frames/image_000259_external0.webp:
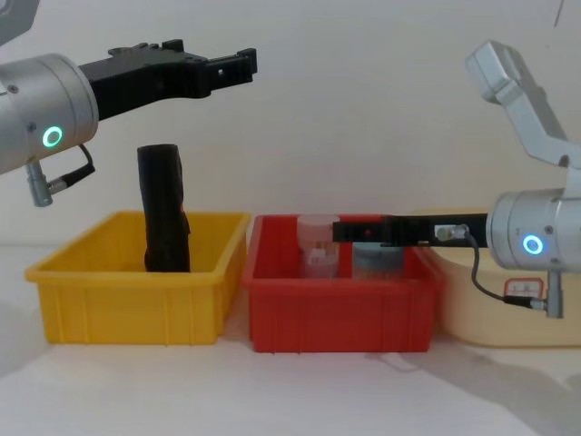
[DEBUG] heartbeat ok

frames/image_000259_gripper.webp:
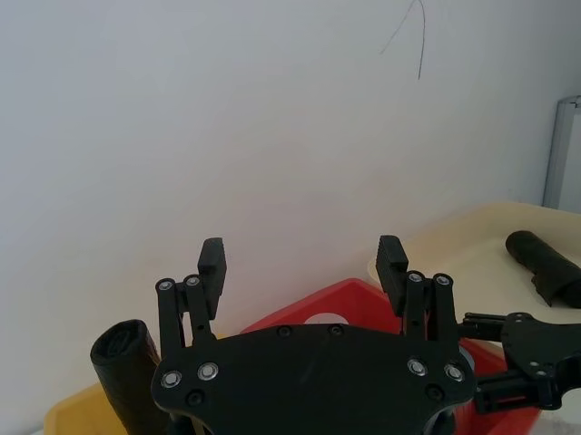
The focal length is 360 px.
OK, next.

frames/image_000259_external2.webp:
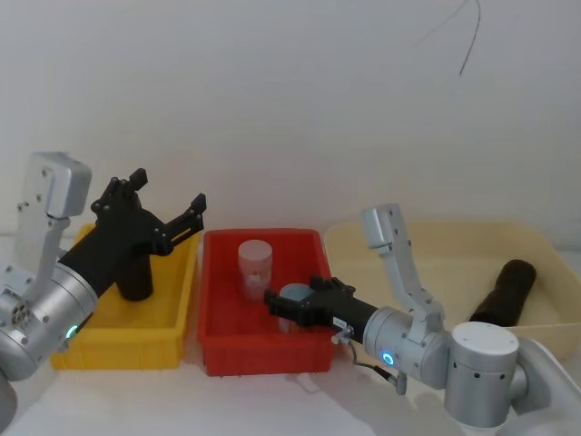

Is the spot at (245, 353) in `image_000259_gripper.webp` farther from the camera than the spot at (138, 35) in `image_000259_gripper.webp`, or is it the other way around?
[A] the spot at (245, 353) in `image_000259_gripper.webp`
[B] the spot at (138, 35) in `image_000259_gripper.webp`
[B]
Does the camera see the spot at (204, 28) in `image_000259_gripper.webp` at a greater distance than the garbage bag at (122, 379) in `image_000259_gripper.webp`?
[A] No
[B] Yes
[B]
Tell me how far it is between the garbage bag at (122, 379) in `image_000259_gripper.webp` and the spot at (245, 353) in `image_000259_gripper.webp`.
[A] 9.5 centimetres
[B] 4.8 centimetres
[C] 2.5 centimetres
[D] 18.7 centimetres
[D]
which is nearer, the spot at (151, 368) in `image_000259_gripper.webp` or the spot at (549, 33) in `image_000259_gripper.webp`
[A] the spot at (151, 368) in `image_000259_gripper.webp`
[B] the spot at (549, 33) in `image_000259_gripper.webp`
[A]
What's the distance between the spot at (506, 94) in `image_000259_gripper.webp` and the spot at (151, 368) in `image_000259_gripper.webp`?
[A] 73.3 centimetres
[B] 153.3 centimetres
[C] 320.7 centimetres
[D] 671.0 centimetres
[A]
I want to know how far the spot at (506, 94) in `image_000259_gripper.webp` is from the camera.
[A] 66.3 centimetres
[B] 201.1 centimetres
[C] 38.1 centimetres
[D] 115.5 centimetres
[A]
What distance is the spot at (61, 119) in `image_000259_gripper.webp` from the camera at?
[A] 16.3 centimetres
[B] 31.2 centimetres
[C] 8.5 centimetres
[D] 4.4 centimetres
[B]
